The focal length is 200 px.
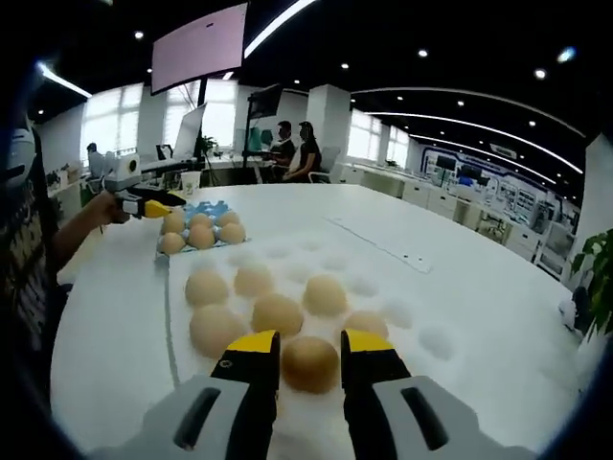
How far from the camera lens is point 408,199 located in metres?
2.502

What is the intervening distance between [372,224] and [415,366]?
1.420ft

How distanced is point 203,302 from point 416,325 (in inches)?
7.90

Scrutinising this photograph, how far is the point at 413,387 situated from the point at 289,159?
9.287ft

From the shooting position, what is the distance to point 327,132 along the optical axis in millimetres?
3940

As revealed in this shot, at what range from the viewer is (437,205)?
2157 millimetres

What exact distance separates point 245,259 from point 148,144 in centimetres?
491.1

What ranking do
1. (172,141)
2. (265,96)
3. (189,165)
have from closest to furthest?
(189,165) < (265,96) < (172,141)

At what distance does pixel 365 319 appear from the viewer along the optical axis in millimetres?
146

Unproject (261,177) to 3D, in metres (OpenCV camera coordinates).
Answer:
(-0.577, -0.713, 2.292)

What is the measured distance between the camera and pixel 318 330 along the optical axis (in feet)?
0.508

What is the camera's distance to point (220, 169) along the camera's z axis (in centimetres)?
208.8

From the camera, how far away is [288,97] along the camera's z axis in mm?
4273

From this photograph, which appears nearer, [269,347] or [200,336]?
[269,347]

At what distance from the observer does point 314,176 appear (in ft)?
7.596

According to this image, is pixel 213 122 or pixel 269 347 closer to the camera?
pixel 269 347

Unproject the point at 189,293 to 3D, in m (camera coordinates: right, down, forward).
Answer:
(-0.110, 0.051, 0.157)

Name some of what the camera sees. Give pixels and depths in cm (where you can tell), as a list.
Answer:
- blue egg tray [208, 208]
- table [460, 249]: 44.1 cm
- white tray [402, 316]: 17.9 cm
